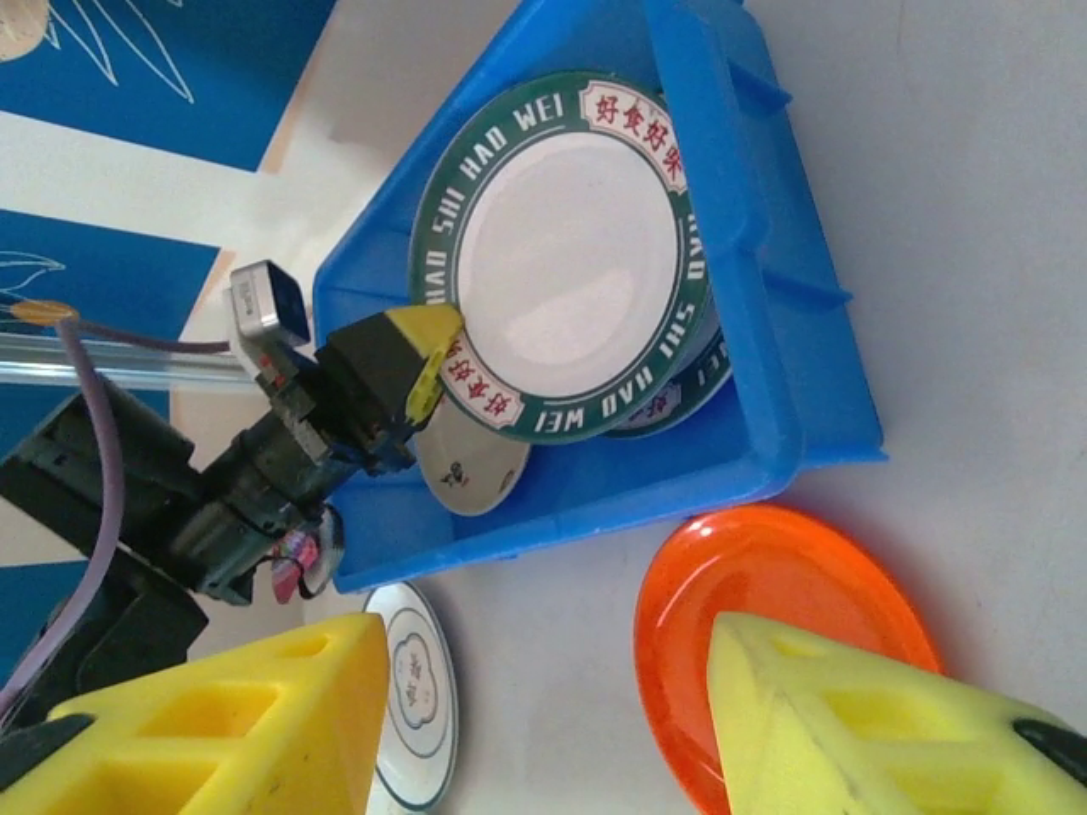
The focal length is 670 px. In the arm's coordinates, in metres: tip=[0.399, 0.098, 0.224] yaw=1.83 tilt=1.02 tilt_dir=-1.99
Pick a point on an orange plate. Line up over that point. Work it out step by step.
Orange plate: at (768, 561)
Where the gripper would land: (1040, 549)
Error right in the image: about -0.100 m
Error up in the image: about -0.014 m
Image right, in the arm's axes = (cos(yaw), sin(yaw)) = (cos(1.83), sin(1.83)) = (-0.256, 0.967)
Image up, in the arm's axes = (-sin(yaw), cos(yaw)) = (-0.967, -0.256)
Move = error right * image right + error up * image up = -0.100 * (-0.256, 0.967) + (-0.014) * (-0.967, -0.256) = (0.039, -0.093) m
New position = tip + move = (0.399, 0.098) + (0.039, -0.093) = (0.438, 0.005) m
Length of the move = sqrt(0.039^2 + (-0.093)^2) = 0.101 m
Lined up before moving (within 0.02 m)? 0.101 >= 0.02, so no
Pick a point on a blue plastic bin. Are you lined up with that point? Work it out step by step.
Blue plastic bin: at (799, 411)
Where the gripper would land: (1040, 549)
Error right in the image: about -0.044 m
Error up in the image: about 0.045 m
Image right, in the arm's axes = (cos(yaw), sin(yaw)) = (cos(1.83), sin(1.83)) = (-0.256, 0.967)
Image up, in the arm's axes = (-sin(yaw), cos(yaw)) = (-0.967, -0.256)
Move = error right * image right + error up * image up = -0.044 * (-0.256, 0.967) + 0.045 * (-0.967, -0.256) = (-0.032, -0.054) m
New position = tip + move = (0.399, 0.098) + (-0.032, -0.054) = (0.367, 0.044) m
Length of the move = sqrt((-0.032)^2 + (-0.054)^2) = 0.063 m
Lined up (within 0.02 m)? 0.063 >= 0.02, so no
